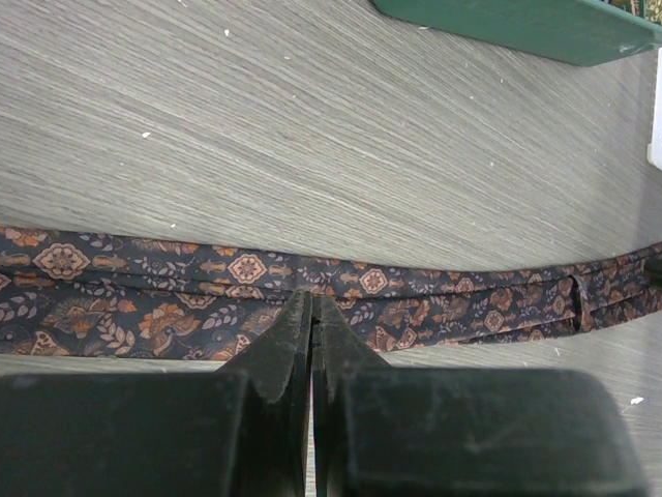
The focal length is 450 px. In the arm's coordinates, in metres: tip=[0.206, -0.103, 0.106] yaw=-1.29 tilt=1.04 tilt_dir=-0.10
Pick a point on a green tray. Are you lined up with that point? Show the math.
Green tray: at (577, 31)
Going straight down, the gripper lands at: (210, 294)
Error right in the picture ~ 0.248 m
Error up in the picture ~ 0.186 m
Picture right, in the arm's axes = (cos(yaw), sin(yaw)) = (cos(-1.29), sin(-1.29)) = (0.277, -0.961)
Picture up, in the arm's axes = (-sin(yaw), cos(yaw)) = (0.961, 0.277)
Move = error right * picture right + error up * picture up = 0.248 * (0.277, -0.961) + 0.186 * (0.961, 0.277) = (0.247, -0.187) m
Goal = tip + move = (0.206, -0.103) + (0.247, -0.187) = (0.453, -0.290) m
Distance to move = sqrt(0.247**2 + (-0.187)**2) = 0.310 m
Lined up (within 0.02 m)? 0.310 >= 0.02, so no
